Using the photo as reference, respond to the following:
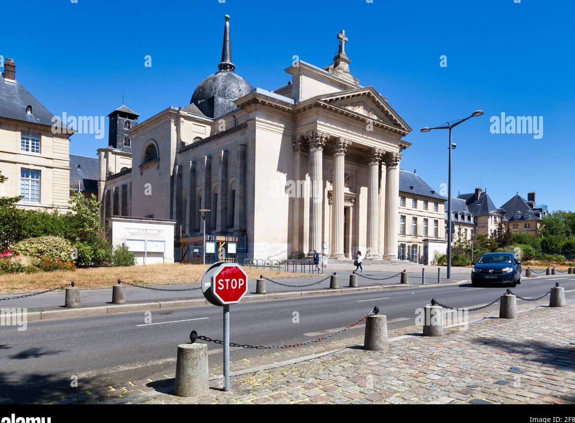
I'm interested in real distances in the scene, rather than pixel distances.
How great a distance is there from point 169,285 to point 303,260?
16.7 m

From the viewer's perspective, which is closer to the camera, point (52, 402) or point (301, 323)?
point (52, 402)

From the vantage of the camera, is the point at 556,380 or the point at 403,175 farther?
the point at 403,175

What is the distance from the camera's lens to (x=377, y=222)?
38816 millimetres

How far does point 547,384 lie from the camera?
4678 millimetres

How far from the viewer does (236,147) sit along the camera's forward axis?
39.0 metres

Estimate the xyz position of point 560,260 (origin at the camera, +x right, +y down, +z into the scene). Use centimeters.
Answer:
(3510, 625, 5156)

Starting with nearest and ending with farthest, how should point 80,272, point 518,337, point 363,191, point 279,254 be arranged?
point 518,337 < point 80,272 < point 279,254 < point 363,191

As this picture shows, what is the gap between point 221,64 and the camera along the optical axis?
57.2m

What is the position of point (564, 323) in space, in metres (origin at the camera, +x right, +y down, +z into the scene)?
(6.16, 2.48, 8.91)

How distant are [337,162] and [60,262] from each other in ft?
76.3

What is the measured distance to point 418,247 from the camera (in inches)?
2408

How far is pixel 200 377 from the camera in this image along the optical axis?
14.4 feet

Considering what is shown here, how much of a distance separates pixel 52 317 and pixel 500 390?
998cm

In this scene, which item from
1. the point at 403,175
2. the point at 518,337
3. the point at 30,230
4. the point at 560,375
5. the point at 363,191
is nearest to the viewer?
the point at 560,375

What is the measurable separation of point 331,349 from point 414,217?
58094 millimetres

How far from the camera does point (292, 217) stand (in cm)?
3756

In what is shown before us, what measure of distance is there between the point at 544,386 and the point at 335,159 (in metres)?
32.8

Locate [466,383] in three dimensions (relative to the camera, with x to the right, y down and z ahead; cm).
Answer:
(209, 201, 471)

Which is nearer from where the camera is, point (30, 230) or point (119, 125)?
point (30, 230)

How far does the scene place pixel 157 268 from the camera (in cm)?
2136

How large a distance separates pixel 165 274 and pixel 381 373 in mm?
16182

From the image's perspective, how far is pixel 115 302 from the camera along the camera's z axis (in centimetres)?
1197
